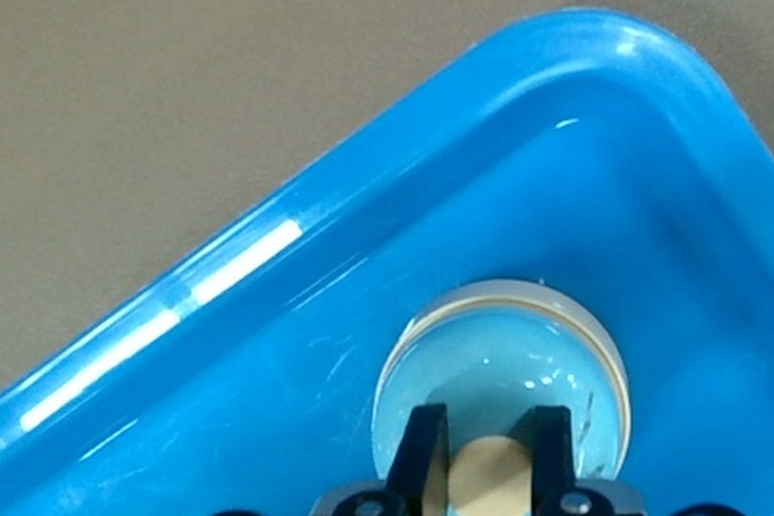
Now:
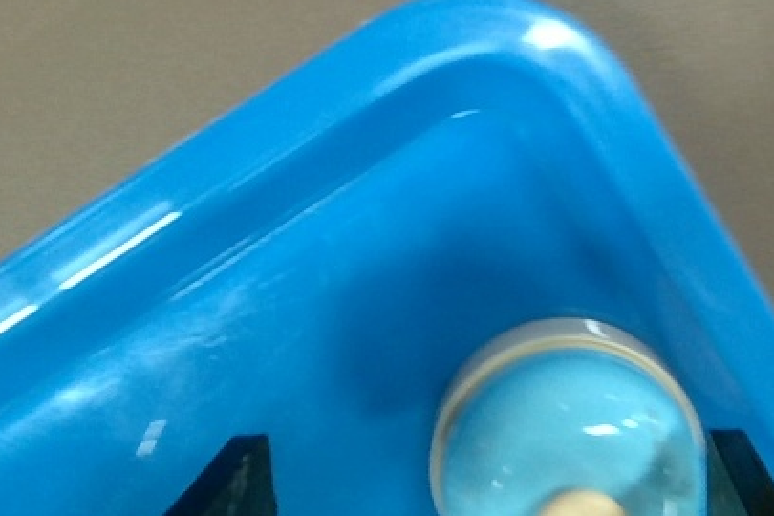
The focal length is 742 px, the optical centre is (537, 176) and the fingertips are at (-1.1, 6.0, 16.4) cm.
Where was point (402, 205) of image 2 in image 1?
[509, 209]
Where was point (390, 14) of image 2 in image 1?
[496, 36]
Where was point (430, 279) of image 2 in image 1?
[537, 276]
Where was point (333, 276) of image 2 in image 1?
[449, 274]
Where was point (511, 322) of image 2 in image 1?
[607, 303]
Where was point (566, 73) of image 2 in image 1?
[661, 84]
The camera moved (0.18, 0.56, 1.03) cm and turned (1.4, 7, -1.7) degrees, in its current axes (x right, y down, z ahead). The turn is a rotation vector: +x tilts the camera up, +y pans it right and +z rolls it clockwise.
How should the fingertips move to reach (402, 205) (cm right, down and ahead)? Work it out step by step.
Match in image 1: (509, 209)
Lens distortion: small
With the camera's turn undone = (509, 209) rotated by (-1.4, -7, 1.7) degrees = (416, 226)
Disparity in y = 226 - 205 = 21 px
Pixels from centre = 226 - 176 = 50 px
Depth = (focal length * move down - pixels from centre * move ahead) / disparity = (742 * 0.56 - 50 * 1.03) / 21 = (415.52 - 51.5) / 21 = 364.02 / 21 = 17.3 cm
Right of the camera = (x - centre x) * depth / focal length = (402 - 537) * 17.3 / 742 = -3.1 cm
Down from the camera = (y - centre y) * depth / focal length = (205 - 176) * 17.3 / 742 = 0.7 cm
From the fingertips = (right, down, depth) - fingertips = (-3.1, 0.7, 17.3) - (-1.1, 6.0, 16.4) = (-2.0, -5.3, 0.9) cm
Between the fingers? no
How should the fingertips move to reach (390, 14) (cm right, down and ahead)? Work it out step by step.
Match in image 1: (496, 36)
Lens distortion: small
With the camera's turn undone = (496, 36) rotated by (-1.4, -7, 1.7) degrees = (408, 50)
Disparity in y = 50 - 14 = 36 px
Pixels from centre = 50 - 176 = -126 px
Depth = (focal length * move down - pixels from centre * move ahead) / disparity = (742 * 0.56 - (-126) * 1.03) / 36 = (415.52 - (-129.78)) / 36 = 545.3 / 36 = 15.1 cm
Right of the camera = (x - centre x) * depth / focal length = (390 - 537) * 15.1 / 742 = -3.0 cm
Down from the camera = (y - centre y) * depth / focal length = (14 - 176) * 15.1 / 742 = -3.3 cm
From the fingertips = (right, down, depth) - fingertips = (-3.0, -3.3, 15.1) - (-1.1, 6.0, 16.4) = (-1.9, -9.3, -1.3) cm
Between the fingers? no
